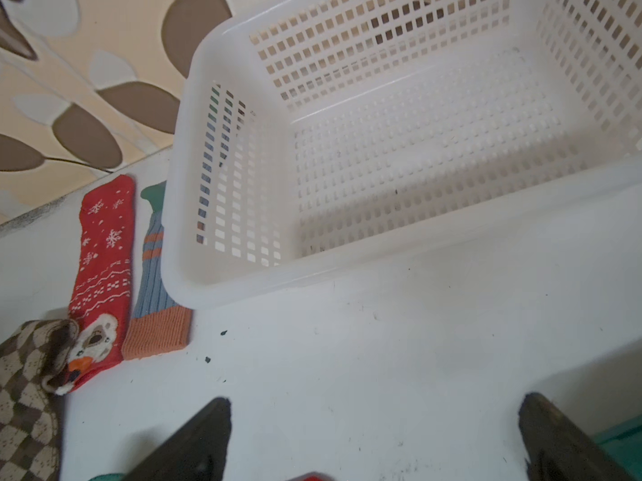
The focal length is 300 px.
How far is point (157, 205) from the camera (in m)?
0.378
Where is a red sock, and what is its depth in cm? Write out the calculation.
Location: (101, 290)
Endpoints: (83, 383), (120, 175)
Size in pixels = √((120 - 83)² + (383 - 175)²) = 211 px
Physical size ≈ 25.2 cm
Distance = focal length × physical size / size in pixels = 300 × 25.2 / 211 = 35.8 cm
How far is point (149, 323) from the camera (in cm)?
30.7
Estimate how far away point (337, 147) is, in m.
0.334
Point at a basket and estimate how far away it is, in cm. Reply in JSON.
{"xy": [395, 112], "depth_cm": 33.1}
